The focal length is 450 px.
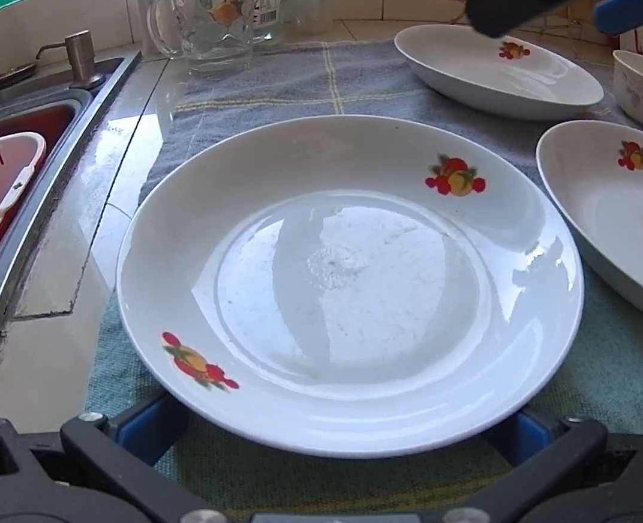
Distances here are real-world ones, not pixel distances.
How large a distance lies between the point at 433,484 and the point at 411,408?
0.086ft

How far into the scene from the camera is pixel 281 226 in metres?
0.203

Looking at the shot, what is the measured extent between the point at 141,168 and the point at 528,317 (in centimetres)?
23.4

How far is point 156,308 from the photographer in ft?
0.490

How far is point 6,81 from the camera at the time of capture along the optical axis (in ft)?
1.367

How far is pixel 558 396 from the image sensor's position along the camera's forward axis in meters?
0.141

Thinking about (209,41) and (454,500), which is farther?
(209,41)

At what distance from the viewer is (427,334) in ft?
0.530

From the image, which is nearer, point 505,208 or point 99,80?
point 505,208

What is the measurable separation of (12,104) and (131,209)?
13.52 inches

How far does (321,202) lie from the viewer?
0.706 feet

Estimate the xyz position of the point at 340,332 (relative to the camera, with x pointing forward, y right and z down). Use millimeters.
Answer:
(164, 7, 26)

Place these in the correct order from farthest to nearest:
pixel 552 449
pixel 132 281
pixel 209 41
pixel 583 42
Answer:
pixel 583 42
pixel 209 41
pixel 132 281
pixel 552 449

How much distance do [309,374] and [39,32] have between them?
587mm

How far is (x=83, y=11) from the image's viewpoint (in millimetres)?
447

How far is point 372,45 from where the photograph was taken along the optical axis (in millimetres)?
415

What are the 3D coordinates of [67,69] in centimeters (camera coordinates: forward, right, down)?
(43.0, -29.9, -22.8)

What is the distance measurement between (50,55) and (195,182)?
0.480 meters

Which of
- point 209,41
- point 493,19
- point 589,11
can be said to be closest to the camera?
point 493,19

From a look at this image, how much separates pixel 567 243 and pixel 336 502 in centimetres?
12.9

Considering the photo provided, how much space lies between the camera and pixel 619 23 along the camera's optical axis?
0.509 feet

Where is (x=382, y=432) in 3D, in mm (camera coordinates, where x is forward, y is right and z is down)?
(116, 17, 47)

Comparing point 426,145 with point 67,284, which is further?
point 426,145
